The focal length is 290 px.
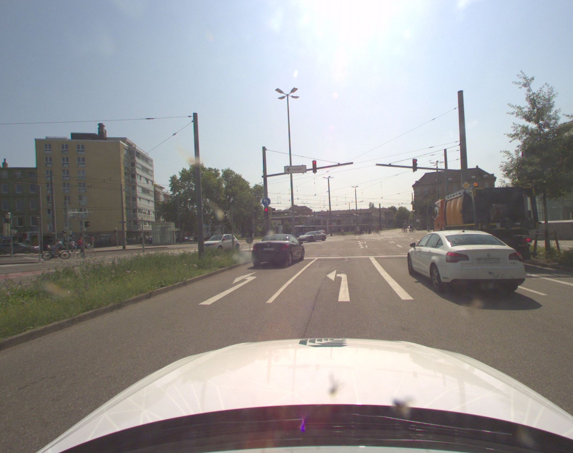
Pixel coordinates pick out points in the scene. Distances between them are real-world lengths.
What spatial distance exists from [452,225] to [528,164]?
3.90 metres

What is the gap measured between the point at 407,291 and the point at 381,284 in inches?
41.5

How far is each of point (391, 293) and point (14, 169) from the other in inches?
3291

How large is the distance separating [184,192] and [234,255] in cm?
6688

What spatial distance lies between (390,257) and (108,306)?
41.6 ft

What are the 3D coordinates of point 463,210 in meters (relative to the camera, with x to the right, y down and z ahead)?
(7.25, -0.63, 11.08)

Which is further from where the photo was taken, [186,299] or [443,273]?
[186,299]

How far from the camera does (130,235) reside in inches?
2829

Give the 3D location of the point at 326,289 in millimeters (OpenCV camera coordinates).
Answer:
(1048, 1596, 7274)

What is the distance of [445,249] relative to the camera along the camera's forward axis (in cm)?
633

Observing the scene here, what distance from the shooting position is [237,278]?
9713 millimetres

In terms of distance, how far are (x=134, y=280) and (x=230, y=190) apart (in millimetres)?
73327

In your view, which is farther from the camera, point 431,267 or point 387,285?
point 387,285

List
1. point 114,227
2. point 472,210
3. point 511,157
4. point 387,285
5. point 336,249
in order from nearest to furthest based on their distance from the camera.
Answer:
point 387,285, point 472,210, point 511,157, point 336,249, point 114,227

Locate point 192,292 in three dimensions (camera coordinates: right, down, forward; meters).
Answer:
(-2.34, 1.67, 7.67)

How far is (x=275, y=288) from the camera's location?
7674 millimetres

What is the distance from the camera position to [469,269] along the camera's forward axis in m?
5.72

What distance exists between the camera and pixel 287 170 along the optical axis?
19.8 m

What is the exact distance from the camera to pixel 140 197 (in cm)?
7450

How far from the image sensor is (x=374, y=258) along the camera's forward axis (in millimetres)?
14606

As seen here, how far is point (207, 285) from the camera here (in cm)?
864

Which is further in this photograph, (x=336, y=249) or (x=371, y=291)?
(x=336, y=249)

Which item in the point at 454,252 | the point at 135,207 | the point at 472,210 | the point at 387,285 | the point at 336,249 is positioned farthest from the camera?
the point at 135,207
